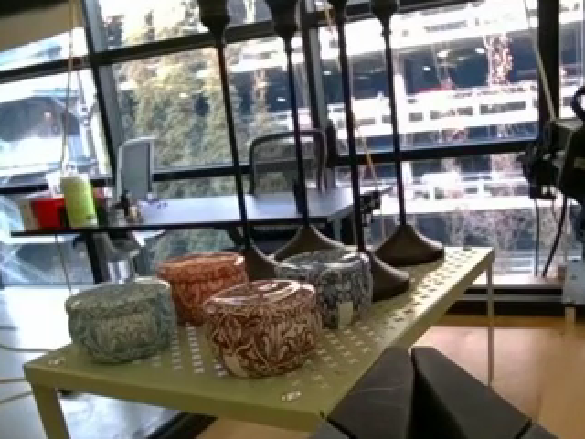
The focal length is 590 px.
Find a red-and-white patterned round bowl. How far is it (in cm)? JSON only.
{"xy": [262, 315], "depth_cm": 29.1}
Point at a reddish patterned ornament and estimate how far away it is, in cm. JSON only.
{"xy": [196, 273], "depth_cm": 38.8}
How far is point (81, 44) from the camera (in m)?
3.656
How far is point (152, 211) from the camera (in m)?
2.531
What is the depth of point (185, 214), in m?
2.369
